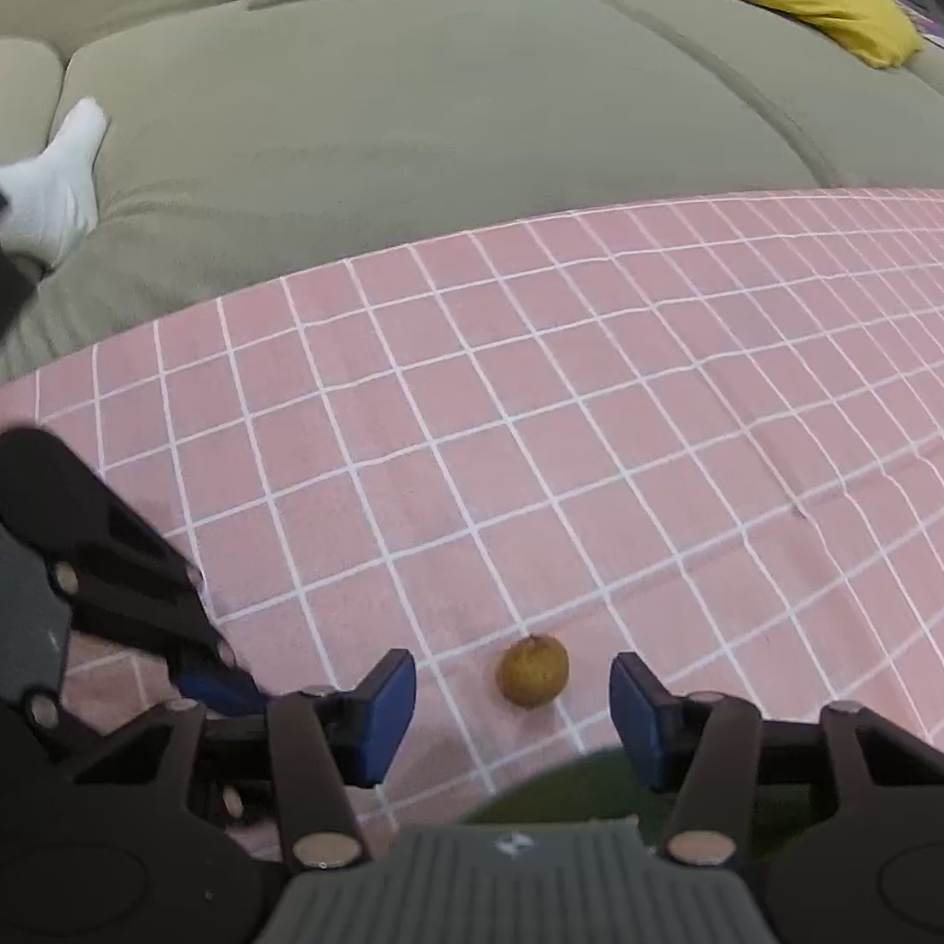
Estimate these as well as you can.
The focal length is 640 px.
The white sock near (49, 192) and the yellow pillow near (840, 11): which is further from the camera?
the yellow pillow
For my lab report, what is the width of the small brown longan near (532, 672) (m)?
roughly 0.026 m
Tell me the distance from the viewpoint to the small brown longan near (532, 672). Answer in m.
roughly 0.224 m
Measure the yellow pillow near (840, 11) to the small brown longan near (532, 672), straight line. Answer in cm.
roughly 115.0 cm
